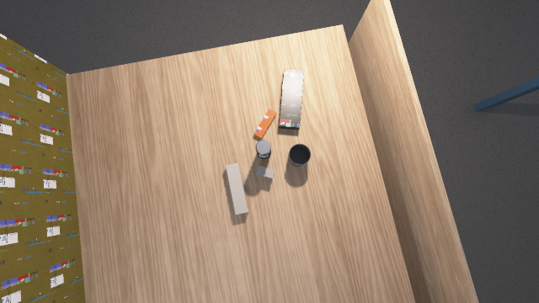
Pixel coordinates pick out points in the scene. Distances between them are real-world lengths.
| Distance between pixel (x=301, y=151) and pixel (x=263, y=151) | 19.3 centimetres |
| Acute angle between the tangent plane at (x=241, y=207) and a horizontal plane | 1° |
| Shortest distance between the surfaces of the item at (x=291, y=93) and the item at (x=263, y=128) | 1.3 centimetres |
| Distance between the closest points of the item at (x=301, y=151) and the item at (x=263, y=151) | 6.3 centimetres |
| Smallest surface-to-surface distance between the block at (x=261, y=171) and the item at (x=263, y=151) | 2.8 centimetres |
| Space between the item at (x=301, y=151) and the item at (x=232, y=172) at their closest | 18.5 centimetres |
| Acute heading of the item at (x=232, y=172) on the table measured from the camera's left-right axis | 77° |
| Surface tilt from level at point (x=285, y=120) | 0° |
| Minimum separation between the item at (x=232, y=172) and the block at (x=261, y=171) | 5.6 centimetres |
